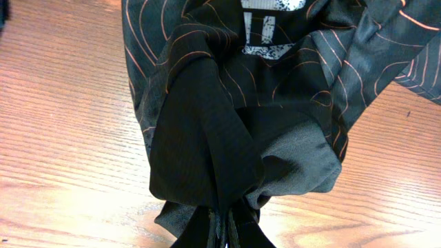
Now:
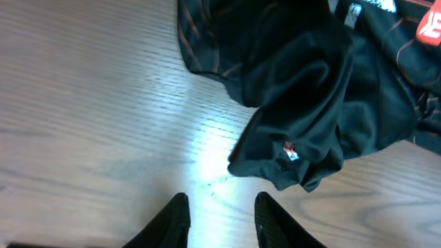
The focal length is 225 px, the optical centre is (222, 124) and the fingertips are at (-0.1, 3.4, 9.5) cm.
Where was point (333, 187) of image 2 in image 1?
[323, 221]
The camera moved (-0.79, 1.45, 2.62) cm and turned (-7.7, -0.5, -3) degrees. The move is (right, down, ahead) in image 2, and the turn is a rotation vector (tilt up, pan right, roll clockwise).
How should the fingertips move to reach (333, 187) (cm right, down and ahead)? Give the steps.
Same point in image 1: (323, 221)
Lens distortion: small
Corrected for the turn = (323, 221) rotated by (7.7, 0.5, 3) degrees = (316, 192)
Shift in x = 316 - 333 = -17 px
Pixels from centre = 316 - 222 = 94 px
Depth = (focal length × move right - pixels from centre × move ahead) / shift = (225 × (-0.79) - 94 × 2.62) / (-17) = (-177.75 - 246.28) / (-17) = -424.03 / (-17) = 24.9 cm
Right of the camera ≈ 12.4 cm
Down from the camera ≈ 7.1 cm
From the fingertips = (right, down, depth) - fingertips = (12.4, 7.1, 24.9) - (-0.1, 3.4, 9.5) = (12.5, 3.7, 15.4) cm
Between the fingers? no
